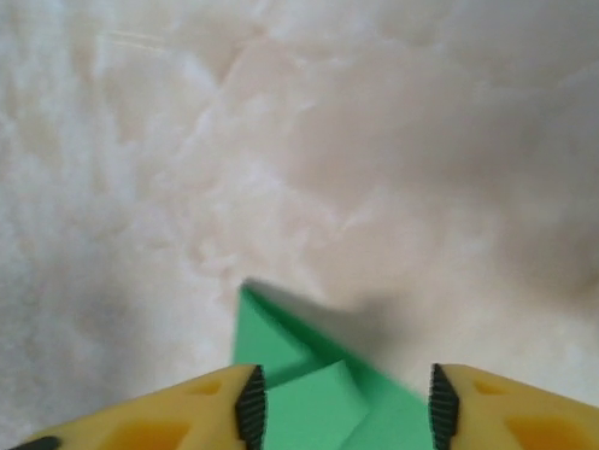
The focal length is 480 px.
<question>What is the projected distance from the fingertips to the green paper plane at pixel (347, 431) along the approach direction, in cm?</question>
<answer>3.6</answer>
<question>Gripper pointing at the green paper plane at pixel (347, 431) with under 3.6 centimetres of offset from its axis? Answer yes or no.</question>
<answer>No.</answer>
